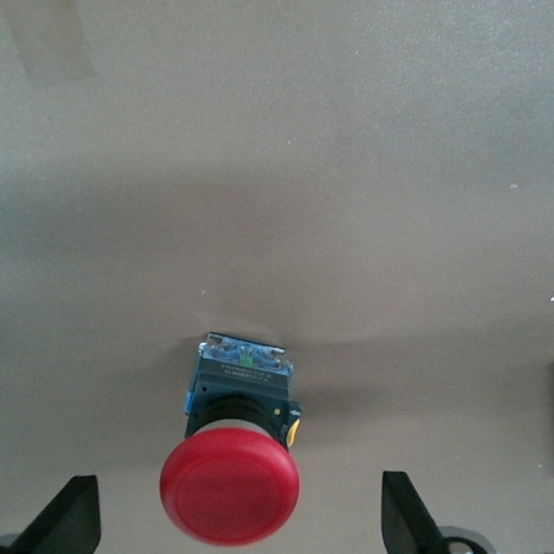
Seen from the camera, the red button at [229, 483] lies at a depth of 5 inches.
